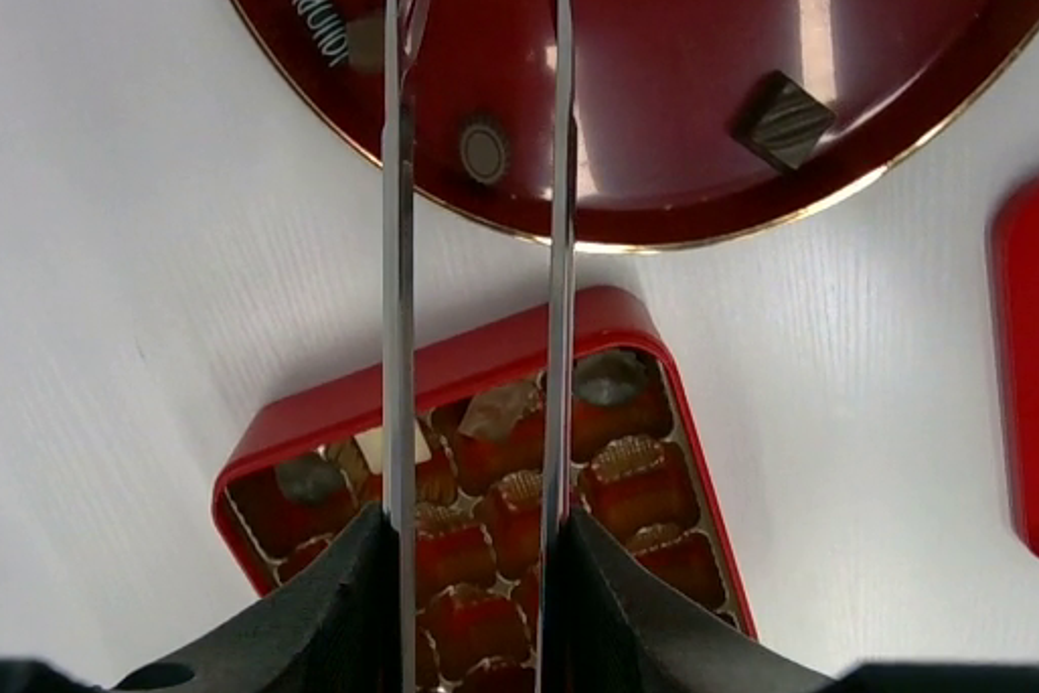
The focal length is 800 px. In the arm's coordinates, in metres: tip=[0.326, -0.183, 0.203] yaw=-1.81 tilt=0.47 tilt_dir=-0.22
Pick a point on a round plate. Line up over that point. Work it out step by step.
Round plate: pixel (689, 19)
Going straight down, the gripper lands at: (482, 282)
Error right in the picture ≈ 0.072 m
Error up in the picture ≈ 0.096 m
Picture right, in the arm's axes = (cos(yaw), sin(yaw)) = (cos(-1.81), sin(-1.81)) = (-0.237, -0.972)
Picture up, in the arm's axes = (-sin(yaw), cos(yaw)) = (0.972, -0.237)
Move = error right × picture right + error up × picture up = 0.072 × (-0.237, -0.972) + 0.096 × (0.972, -0.237) = (0.076, -0.093) m
Target = tip + move = (0.326, -0.183) + (0.076, -0.093) = (0.402, -0.276) m
Distance to move = √(0.076² + (-0.093)²) = 0.120 m
Already lined up (within 0.02 m)? 0.120 ≥ 0.02, so no
